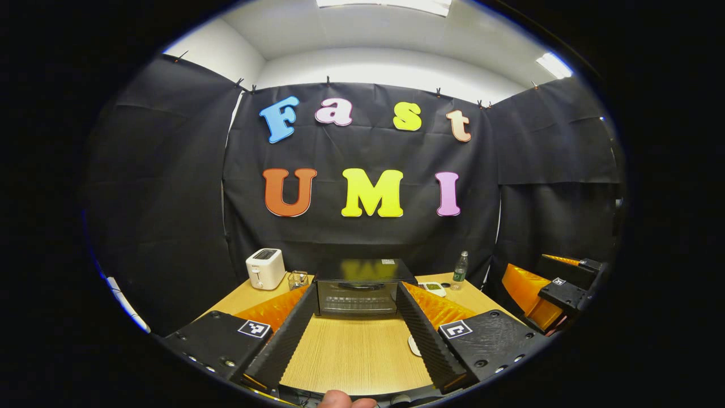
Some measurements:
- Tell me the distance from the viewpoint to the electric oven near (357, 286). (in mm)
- 474mm.
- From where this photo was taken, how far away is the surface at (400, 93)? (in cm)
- 96.1cm.
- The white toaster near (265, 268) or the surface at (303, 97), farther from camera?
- The surface at (303, 97).
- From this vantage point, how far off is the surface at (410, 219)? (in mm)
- 947mm.
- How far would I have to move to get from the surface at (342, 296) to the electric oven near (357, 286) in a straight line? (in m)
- 0.073m.
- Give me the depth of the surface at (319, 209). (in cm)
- 93.0cm.
